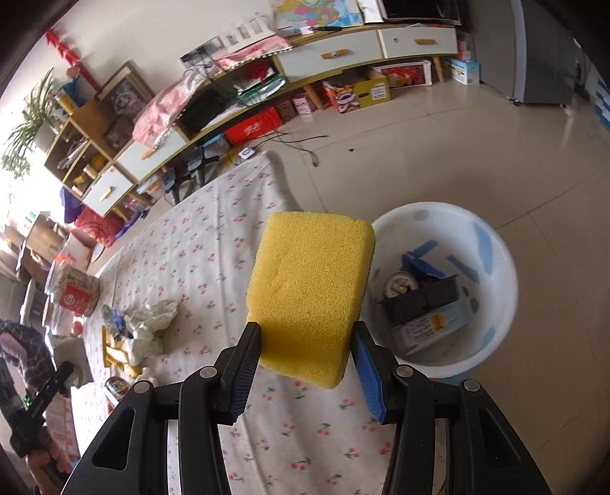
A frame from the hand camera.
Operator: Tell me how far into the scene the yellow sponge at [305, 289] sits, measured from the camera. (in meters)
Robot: ~0.113 meters.
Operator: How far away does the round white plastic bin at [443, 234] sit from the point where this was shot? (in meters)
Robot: ~0.262 meters.
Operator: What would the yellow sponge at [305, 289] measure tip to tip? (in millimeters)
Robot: ~86 millimeters.
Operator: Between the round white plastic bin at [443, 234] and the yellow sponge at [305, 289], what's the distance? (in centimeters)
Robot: ~23.6 centimeters.
